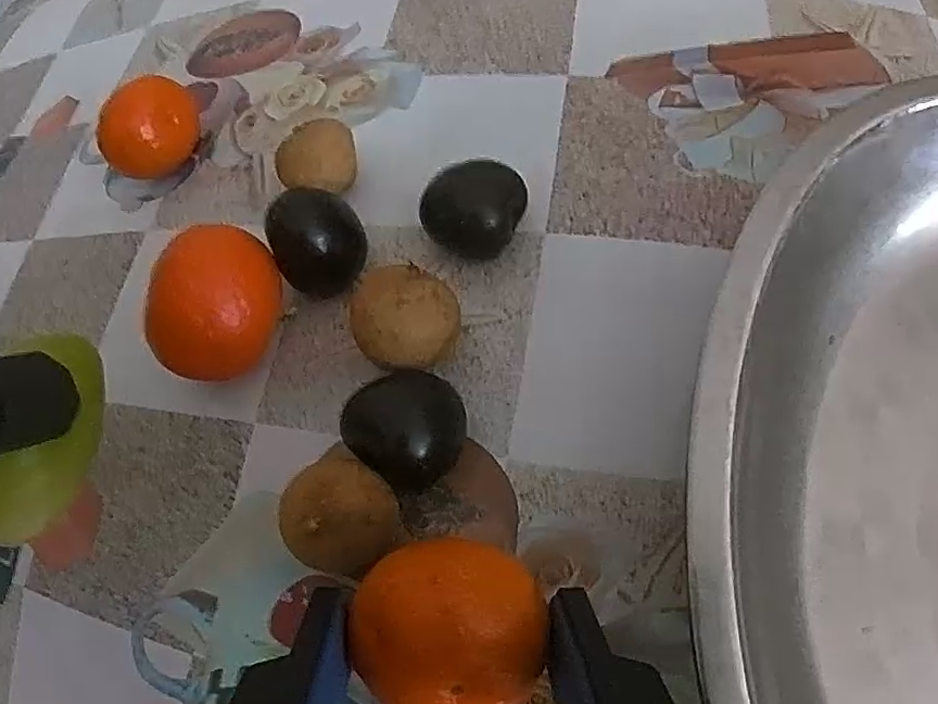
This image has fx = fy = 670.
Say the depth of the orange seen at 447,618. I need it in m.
0.106 metres, roughly.
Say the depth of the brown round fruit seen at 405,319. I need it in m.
0.144 metres, roughly.
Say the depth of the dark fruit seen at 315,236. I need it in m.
0.157 metres, roughly.
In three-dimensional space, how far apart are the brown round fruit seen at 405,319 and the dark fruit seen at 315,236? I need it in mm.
Estimated: 36 millimetres.
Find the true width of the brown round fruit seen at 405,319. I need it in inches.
Something like 1.0 inches.
